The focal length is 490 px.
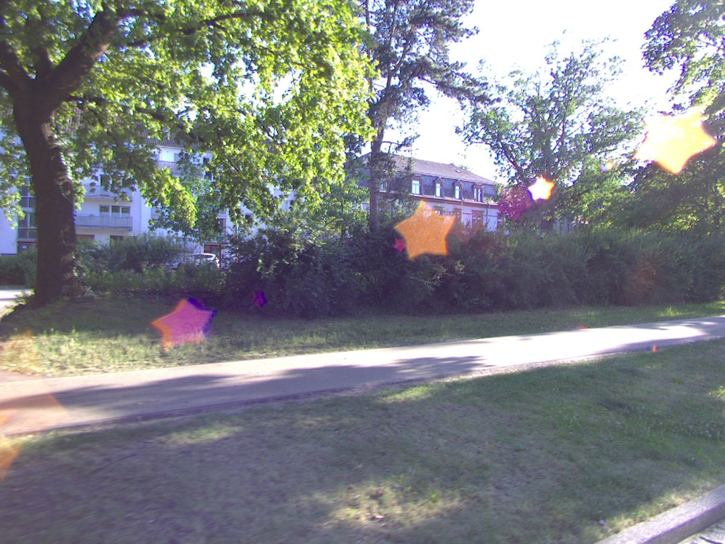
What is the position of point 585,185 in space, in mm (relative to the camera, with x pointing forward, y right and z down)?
(46799, 20396, -7654)

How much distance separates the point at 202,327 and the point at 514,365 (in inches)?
182

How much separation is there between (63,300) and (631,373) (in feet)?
29.3

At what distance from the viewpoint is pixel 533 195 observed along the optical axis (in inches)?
1911

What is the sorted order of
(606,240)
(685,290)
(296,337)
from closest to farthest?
1. (296,337)
2. (606,240)
3. (685,290)

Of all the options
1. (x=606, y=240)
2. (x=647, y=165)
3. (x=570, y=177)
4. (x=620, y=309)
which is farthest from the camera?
(x=570, y=177)

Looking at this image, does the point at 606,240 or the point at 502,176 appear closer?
the point at 606,240

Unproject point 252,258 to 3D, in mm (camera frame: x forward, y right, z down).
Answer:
(9179, -2076, -250)

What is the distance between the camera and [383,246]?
10744mm

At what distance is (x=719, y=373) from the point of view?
273 inches

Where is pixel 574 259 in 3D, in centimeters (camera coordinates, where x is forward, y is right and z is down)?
(1442, 596, -35)

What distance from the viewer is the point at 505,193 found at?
53698 mm

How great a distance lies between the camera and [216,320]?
27.6 ft

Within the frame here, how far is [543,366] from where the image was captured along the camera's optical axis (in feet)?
21.3

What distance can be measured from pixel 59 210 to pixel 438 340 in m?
7.10

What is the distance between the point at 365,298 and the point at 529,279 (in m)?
4.74

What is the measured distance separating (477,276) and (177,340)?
7.06 m

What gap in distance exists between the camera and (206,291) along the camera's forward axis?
412 inches

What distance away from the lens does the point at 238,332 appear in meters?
7.61

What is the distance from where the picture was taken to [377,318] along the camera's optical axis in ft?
31.3

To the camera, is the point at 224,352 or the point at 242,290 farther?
the point at 242,290

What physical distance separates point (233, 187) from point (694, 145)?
19.8m
